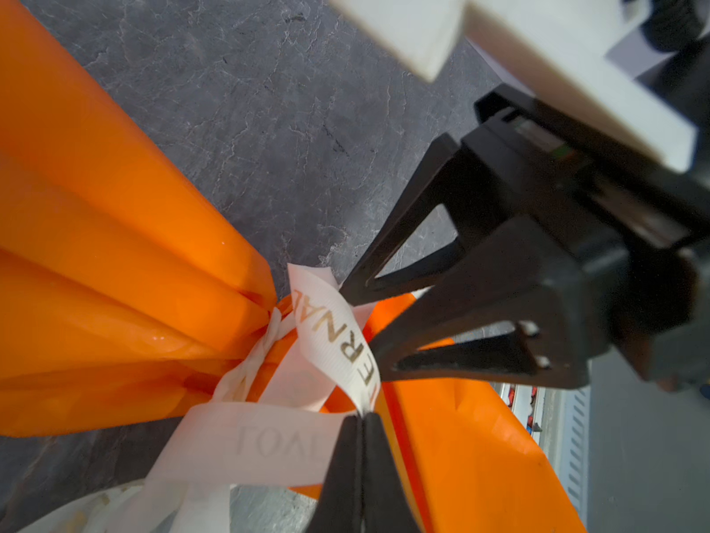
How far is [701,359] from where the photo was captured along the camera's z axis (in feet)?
0.243

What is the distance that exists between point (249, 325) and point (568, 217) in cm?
11.9

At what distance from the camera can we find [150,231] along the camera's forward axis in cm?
11.5

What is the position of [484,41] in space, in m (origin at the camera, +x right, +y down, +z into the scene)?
(0.026, -0.042, 0.060)

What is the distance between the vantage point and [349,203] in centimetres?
26.4

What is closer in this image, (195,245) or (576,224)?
(576,224)

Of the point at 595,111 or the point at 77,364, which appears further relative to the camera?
the point at 77,364

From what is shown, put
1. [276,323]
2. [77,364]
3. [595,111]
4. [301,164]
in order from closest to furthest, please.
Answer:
[595,111] → [77,364] → [276,323] → [301,164]

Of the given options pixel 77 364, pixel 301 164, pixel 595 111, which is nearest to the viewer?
pixel 595 111

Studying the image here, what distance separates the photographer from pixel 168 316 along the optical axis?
0.331 feet

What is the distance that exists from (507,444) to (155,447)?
18.8 centimetres

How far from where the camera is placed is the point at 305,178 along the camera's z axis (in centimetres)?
25.2

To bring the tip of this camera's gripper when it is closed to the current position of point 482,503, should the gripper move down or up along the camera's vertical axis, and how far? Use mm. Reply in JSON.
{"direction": "down", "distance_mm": 46}

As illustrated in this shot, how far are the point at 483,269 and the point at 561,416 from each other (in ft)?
1.066

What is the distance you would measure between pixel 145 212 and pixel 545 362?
15.3 cm

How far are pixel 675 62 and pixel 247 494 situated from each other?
0.249 metres

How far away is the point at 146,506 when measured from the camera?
0.360 ft

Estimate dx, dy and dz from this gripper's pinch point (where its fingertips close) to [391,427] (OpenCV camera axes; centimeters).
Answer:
(1.8, 2.0, 4.5)

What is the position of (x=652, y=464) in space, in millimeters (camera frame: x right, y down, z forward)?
(353, 220, 358)

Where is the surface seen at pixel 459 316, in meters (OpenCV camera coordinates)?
(0.029, 0.013, 0.084)

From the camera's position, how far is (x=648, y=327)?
6.7cm

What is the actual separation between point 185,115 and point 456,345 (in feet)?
0.769

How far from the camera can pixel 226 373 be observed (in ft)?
0.432

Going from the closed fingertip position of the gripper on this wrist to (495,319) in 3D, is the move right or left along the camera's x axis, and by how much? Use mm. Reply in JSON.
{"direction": "right", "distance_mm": 38}

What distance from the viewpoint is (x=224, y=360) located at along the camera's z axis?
0.426 ft

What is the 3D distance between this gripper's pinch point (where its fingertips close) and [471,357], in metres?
0.051

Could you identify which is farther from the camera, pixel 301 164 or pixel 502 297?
pixel 301 164
